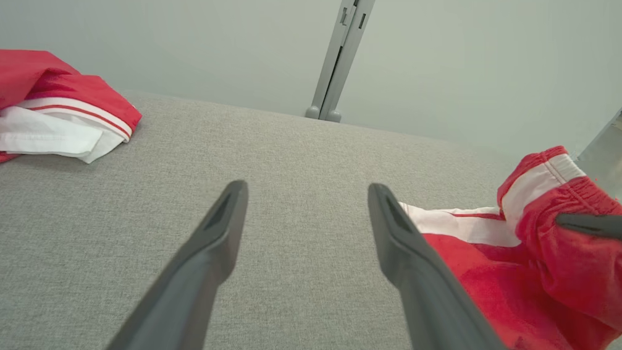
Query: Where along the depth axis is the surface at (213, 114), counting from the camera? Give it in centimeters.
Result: The depth is 42.6 cm.
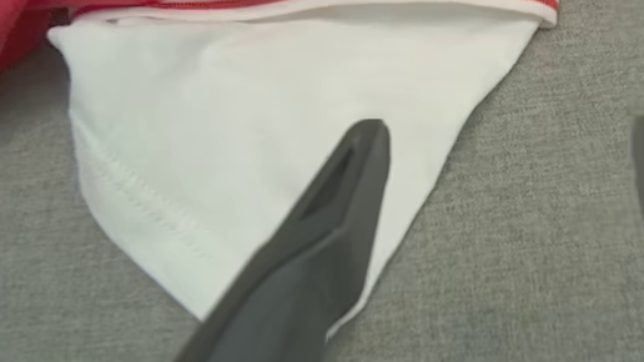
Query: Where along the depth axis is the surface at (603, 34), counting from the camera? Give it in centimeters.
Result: The depth is 16.6 cm.
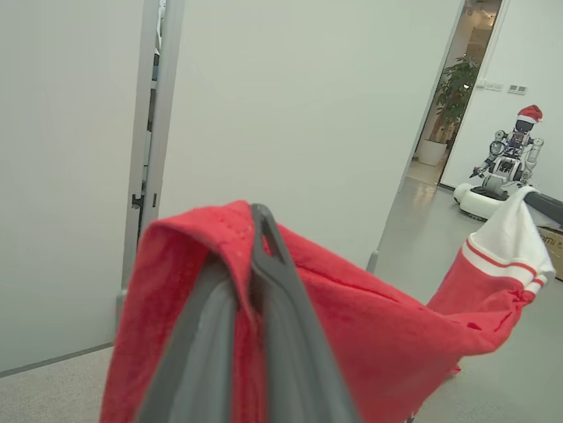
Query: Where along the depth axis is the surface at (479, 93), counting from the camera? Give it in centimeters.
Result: The depth is 387.8 cm.
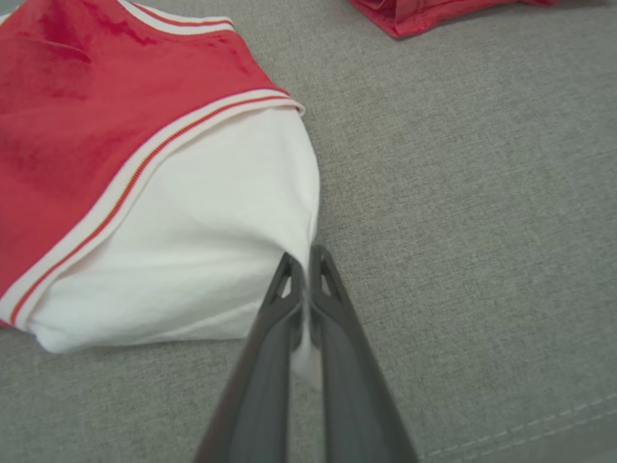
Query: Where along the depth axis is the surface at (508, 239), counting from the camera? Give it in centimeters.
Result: The depth is 13.5 cm.
